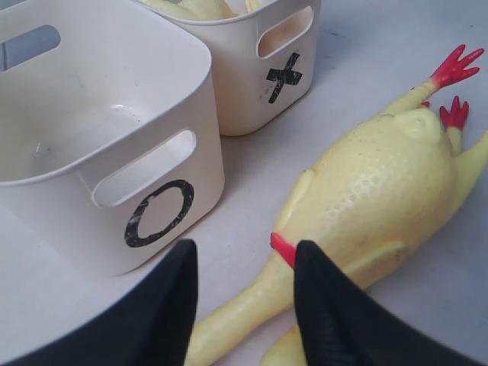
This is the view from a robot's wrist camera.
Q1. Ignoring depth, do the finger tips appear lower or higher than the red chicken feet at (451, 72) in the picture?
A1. Lower.

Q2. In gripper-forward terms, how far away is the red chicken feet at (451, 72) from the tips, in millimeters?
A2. 205mm.

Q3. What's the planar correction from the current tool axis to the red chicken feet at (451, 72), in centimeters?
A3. Right: 16.3cm, up: 3.7cm.

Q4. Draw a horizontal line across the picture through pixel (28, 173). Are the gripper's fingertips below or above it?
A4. Below.

